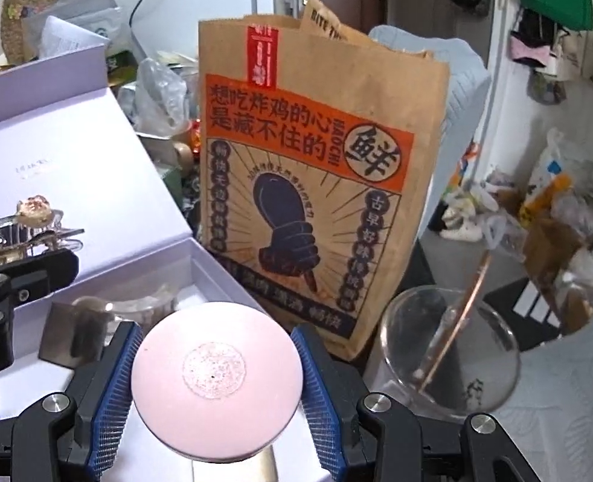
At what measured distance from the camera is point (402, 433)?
7.2 cm

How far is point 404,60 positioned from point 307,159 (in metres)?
0.09

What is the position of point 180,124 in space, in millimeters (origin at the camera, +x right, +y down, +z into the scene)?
(-140, -146, 430)

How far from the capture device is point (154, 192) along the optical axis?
31.6 centimetres

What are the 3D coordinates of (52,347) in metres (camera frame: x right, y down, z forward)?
(-0.159, 0.074, 0.202)

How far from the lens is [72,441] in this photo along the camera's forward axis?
6.1cm

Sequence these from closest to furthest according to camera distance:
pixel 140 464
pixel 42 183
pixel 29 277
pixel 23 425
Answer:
pixel 23 425
pixel 29 277
pixel 140 464
pixel 42 183

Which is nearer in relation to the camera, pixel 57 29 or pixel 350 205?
pixel 350 205

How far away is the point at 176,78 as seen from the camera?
0.43m

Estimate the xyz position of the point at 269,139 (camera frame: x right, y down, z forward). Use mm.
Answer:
(-16, -64, 229)

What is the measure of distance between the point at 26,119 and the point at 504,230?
1905 mm

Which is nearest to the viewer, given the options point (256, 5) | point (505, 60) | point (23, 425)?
point (23, 425)

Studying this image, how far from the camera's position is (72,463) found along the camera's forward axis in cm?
5.6

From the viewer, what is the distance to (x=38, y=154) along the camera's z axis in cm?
29.0

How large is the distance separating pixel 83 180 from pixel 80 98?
0.412 feet

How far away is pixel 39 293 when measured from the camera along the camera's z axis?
0.12 metres

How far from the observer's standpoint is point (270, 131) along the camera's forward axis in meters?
0.23

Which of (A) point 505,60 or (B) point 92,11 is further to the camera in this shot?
(A) point 505,60

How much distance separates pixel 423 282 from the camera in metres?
0.38

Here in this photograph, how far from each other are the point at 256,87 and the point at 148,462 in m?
0.26

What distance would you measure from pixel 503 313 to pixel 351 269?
47.14 inches

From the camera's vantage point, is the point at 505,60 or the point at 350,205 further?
the point at 505,60

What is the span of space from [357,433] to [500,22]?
1.91 metres
